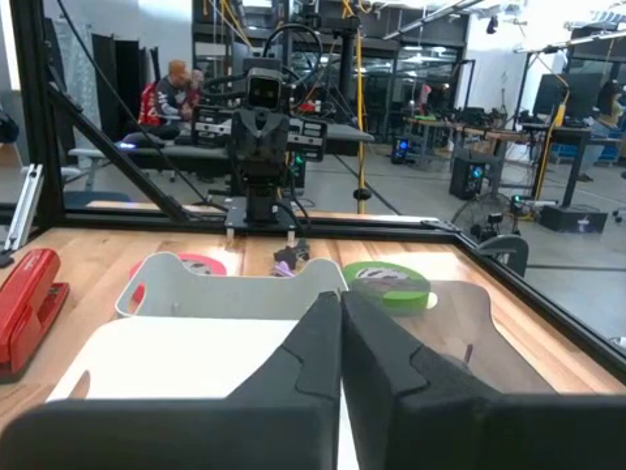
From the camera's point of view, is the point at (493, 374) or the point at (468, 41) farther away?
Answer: the point at (468, 41)
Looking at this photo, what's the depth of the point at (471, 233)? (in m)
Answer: 2.71 m
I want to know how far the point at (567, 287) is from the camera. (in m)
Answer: 2.75 m
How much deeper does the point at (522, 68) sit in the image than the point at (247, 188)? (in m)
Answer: 4.45 m
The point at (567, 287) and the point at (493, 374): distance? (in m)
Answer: 2.80 m
